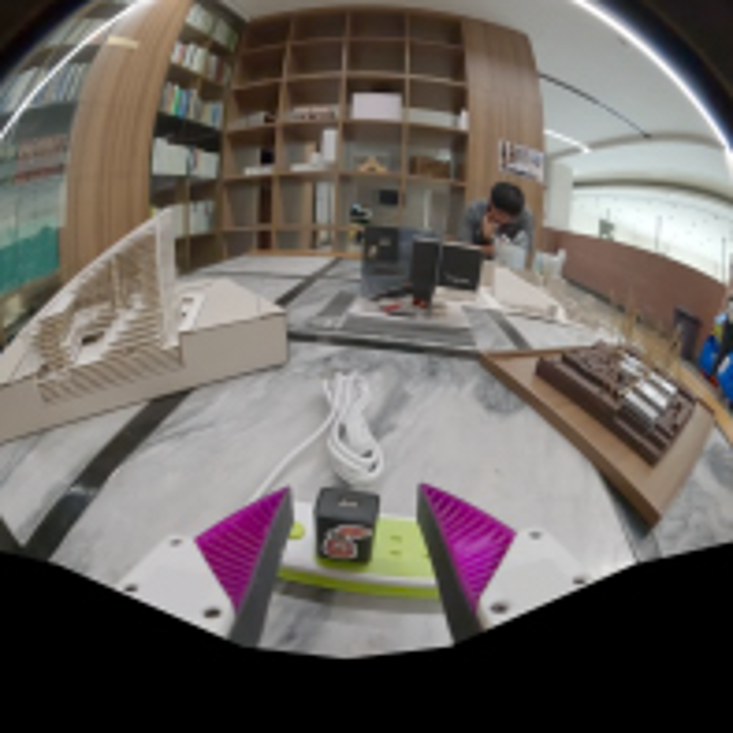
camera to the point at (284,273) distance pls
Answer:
4.0ft
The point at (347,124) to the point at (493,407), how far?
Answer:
9.6ft
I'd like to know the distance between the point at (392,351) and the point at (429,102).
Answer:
11.0ft
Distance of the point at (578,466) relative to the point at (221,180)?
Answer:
10.7ft
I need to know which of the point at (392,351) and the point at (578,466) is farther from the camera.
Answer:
The point at (392,351)
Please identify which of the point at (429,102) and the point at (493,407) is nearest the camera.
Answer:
The point at (493,407)
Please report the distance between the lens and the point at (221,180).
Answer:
8.1ft
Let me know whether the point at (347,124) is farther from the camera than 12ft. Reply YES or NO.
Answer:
NO
